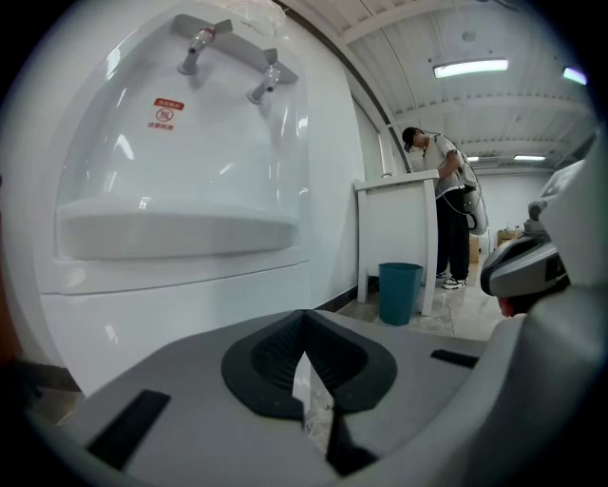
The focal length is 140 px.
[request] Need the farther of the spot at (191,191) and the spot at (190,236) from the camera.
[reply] the spot at (191,191)
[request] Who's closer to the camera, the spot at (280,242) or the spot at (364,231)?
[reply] the spot at (280,242)
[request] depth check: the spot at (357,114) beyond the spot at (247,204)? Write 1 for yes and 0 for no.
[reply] 1
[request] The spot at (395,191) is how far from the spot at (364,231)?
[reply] about 313 mm
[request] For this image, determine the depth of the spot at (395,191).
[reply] about 742 mm
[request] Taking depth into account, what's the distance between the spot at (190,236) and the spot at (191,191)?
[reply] about 64 mm
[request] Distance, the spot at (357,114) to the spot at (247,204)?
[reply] about 2383 mm
